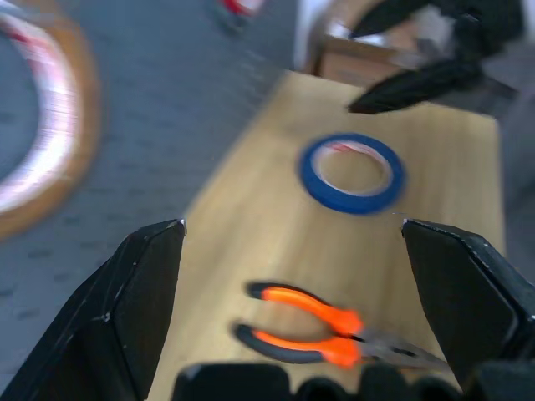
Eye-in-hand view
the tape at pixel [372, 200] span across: 108 millimetres
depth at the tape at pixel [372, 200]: 322 millimetres
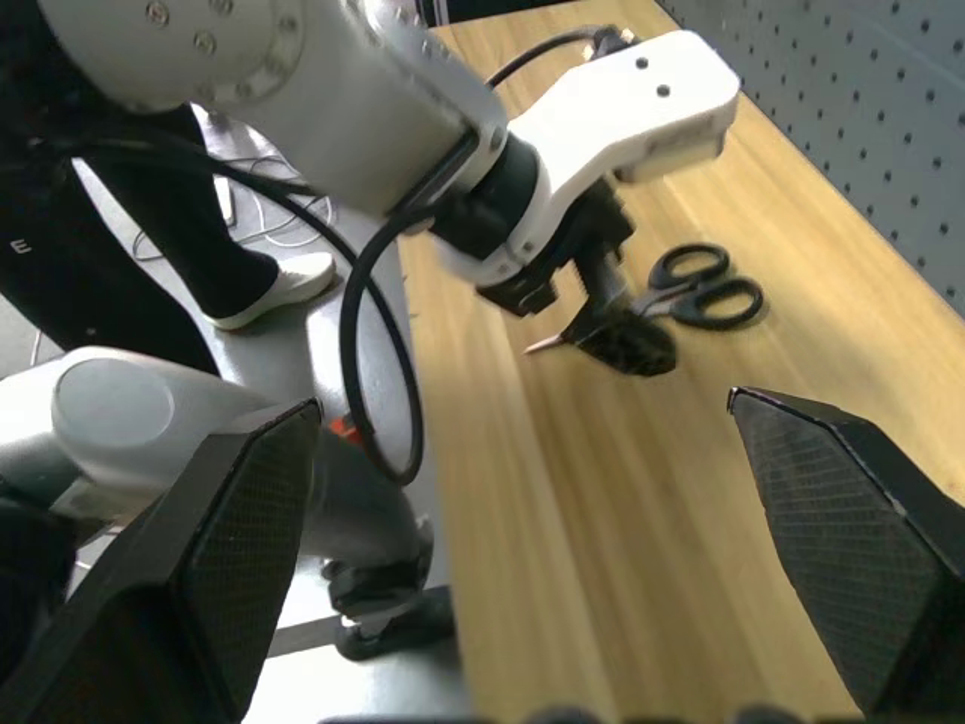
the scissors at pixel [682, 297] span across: 62 millimetres
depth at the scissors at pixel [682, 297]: 333 millimetres
